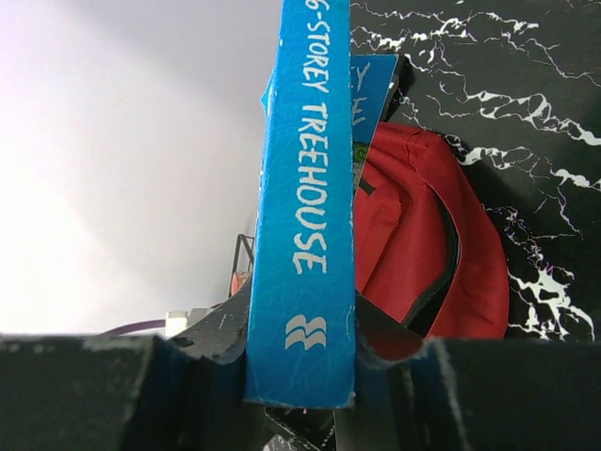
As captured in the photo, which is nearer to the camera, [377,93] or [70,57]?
[377,93]

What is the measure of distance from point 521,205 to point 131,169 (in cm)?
68.6

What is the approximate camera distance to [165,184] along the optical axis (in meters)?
0.782

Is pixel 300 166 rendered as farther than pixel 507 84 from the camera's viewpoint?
No

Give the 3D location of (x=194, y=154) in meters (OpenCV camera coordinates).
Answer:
(-0.229, -0.157, 0.770)

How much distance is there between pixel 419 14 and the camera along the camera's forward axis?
1.568 ft

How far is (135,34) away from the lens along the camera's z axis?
616 mm

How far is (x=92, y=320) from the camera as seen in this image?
89.9 centimetres

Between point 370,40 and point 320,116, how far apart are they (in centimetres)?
56.3

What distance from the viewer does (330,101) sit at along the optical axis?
0.324 ft

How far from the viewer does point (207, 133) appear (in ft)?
2.477

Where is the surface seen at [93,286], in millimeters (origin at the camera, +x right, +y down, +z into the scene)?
(-490, 131, 848)

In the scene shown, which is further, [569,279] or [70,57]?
[70,57]

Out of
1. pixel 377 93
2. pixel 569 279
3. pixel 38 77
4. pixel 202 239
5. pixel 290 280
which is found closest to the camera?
pixel 290 280

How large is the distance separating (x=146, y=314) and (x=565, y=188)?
93.7 centimetres

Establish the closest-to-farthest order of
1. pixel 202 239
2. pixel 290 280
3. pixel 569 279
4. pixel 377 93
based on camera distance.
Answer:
pixel 290 280 < pixel 377 93 < pixel 569 279 < pixel 202 239

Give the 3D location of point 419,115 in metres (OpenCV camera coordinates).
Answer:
(0.149, -0.148, 0.475)

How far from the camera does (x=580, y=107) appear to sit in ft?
0.984

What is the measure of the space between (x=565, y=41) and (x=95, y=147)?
28.52 inches

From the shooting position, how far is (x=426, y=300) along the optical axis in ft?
1.086

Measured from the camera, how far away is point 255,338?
3.01 inches

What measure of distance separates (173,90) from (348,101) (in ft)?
2.229

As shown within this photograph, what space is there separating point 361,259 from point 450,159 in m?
0.172
